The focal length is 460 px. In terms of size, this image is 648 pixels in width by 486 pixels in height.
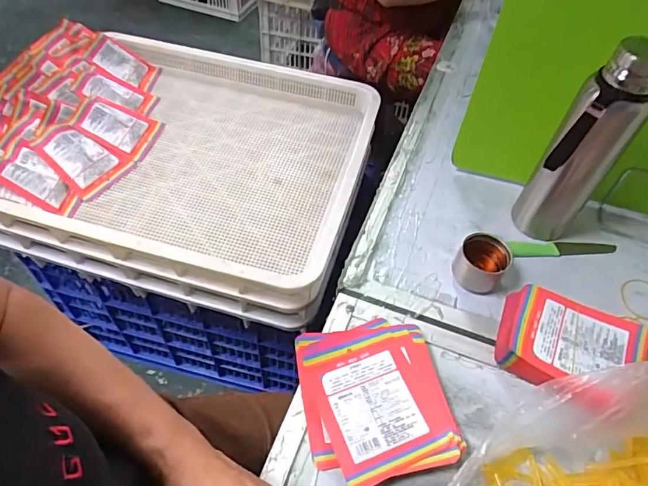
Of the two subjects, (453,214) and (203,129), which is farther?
(203,129)

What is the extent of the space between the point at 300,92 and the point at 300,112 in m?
0.050

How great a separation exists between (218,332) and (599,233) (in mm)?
697

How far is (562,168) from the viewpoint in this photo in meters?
0.567

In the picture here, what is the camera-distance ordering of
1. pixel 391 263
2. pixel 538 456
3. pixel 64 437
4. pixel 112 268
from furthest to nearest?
pixel 112 268 > pixel 391 263 > pixel 538 456 > pixel 64 437

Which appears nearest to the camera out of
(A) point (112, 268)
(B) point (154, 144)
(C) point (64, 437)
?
(C) point (64, 437)

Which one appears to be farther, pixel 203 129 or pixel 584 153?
pixel 203 129

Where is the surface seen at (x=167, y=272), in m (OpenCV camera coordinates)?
(-0.242, 0.046, 0.709)

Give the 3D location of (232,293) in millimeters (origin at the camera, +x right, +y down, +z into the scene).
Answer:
(-141, 78, 705)

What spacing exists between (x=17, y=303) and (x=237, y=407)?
29.8 cm

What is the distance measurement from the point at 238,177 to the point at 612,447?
0.649m

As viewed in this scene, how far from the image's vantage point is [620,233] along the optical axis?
0.656 m

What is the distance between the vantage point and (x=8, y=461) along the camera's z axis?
222 millimetres

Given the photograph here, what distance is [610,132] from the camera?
509 mm

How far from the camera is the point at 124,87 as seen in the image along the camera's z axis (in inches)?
35.89

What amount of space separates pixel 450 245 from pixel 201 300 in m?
0.403

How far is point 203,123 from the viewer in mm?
907

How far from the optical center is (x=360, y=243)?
0.637 metres

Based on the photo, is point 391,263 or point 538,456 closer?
point 538,456

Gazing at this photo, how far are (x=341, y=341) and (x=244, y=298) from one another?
0.771 ft

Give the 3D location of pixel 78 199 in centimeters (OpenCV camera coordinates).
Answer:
(-40.9, -7.3, 76.0)

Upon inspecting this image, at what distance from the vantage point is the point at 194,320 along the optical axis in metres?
0.927

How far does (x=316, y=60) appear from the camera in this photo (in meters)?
1.281
